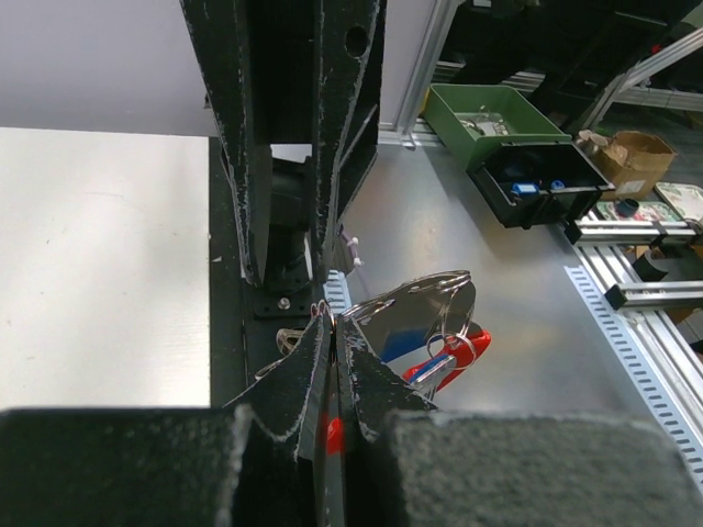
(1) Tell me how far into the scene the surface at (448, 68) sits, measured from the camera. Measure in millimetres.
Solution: 2221 millimetres
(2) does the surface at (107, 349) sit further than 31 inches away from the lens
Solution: no
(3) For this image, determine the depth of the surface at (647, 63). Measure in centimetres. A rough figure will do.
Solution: 247 centimetres
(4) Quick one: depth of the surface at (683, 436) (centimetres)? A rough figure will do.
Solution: 55 centimetres
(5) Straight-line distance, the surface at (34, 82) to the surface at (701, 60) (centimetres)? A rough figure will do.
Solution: 340 centimetres
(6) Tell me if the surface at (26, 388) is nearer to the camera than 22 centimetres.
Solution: no
